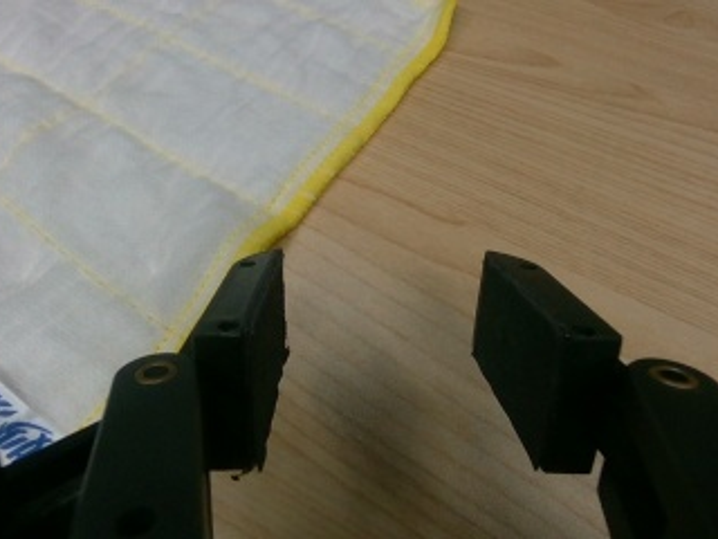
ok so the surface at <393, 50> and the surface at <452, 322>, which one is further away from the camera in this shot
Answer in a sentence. Seen from the camera, of the surface at <393, 50> and the surface at <452, 322> the further one is the surface at <393, 50>.
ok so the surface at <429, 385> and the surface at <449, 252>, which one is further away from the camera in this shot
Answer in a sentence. Seen from the camera, of the surface at <429, 385> and the surface at <449, 252> the further one is the surface at <449, 252>.
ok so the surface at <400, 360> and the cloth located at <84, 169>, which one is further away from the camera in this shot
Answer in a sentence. Seen from the camera, of the surface at <400, 360> and the cloth located at <84, 169> the further one is the cloth located at <84, 169>.
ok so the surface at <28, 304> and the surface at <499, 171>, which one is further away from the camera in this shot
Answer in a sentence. Seen from the camera, of the surface at <28, 304> and the surface at <499, 171> the further one is the surface at <499, 171>.
